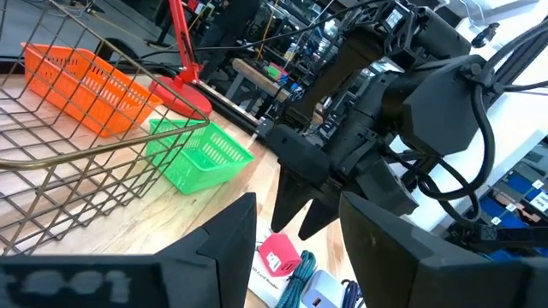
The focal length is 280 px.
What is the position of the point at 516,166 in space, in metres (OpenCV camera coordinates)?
(2.874, 0.117, 3.274)

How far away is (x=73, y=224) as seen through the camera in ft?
0.785

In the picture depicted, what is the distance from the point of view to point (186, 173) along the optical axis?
1.200 ft

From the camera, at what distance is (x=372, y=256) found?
7.9 centimetres

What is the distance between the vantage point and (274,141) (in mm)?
254

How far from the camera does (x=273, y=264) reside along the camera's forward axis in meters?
0.327

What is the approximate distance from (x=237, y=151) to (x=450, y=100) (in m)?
0.351

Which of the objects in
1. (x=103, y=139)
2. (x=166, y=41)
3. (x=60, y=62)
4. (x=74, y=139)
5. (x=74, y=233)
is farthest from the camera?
(x=166, y=41)

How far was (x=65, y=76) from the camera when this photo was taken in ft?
1.164

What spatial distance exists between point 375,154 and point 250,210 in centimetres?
21.8

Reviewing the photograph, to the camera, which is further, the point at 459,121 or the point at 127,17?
the point at 127,17

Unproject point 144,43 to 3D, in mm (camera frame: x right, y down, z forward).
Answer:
(-1663, -1432, 3470)

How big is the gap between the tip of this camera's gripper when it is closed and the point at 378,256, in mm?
39

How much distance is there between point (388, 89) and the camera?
0.250m

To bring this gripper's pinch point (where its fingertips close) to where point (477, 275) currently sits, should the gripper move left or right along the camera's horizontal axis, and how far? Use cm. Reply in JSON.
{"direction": "right", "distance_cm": 2.2}

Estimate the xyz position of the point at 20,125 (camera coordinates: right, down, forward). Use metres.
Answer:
(-0.294, -0.036, 0.315)

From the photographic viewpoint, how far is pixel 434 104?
0.203 metres

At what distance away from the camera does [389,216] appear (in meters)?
0.082

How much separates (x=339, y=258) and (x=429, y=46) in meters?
0.359

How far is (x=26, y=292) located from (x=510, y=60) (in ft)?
2.767

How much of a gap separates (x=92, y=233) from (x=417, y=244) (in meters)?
0.288

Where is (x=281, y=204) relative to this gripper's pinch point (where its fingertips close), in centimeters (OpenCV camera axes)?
(-0.5, 3.1, 18.6)

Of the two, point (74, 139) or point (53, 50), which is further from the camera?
point (53, 50)

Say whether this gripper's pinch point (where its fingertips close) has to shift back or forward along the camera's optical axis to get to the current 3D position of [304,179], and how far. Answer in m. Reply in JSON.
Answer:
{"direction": "forward", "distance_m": 0.149}

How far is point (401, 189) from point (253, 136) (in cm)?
53.9

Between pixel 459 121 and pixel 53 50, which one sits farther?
pixel 53 50

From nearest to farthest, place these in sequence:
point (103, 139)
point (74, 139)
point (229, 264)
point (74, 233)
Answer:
point (229, 264) < point (74, 233) < point (74, 139) < point (103, 139)
